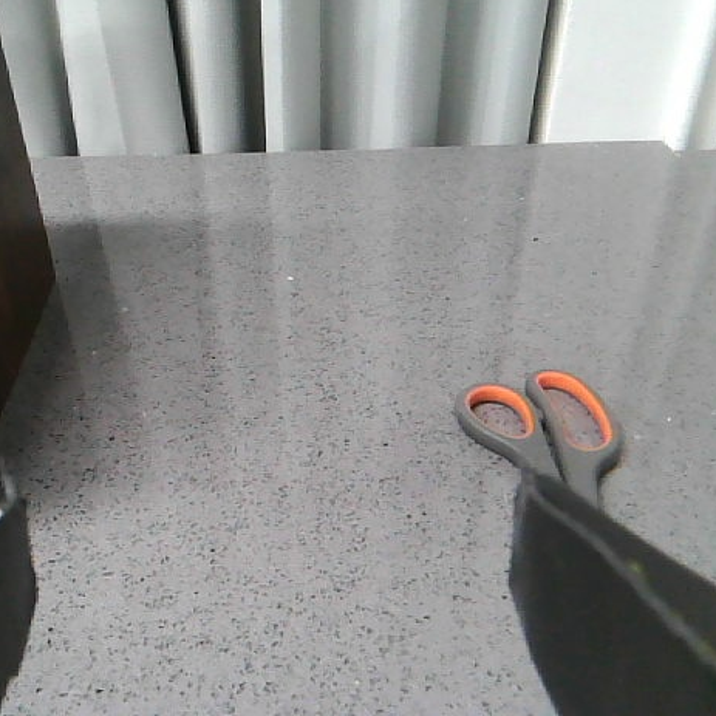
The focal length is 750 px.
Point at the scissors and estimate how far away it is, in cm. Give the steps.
Pixel: (569, 461)
Edges: (473, 385), (617, 457)
Size in pixels = √((617 - 473)² + (457 - 385)²) = 161 px
Real size ≈ 7.9 cm
Distance = focal length · real size / size in pixels = 750 · 7.9 / 161 = 36.8 cm
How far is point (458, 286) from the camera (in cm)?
52.4
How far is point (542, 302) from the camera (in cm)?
50.3
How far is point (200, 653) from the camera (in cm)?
30.3
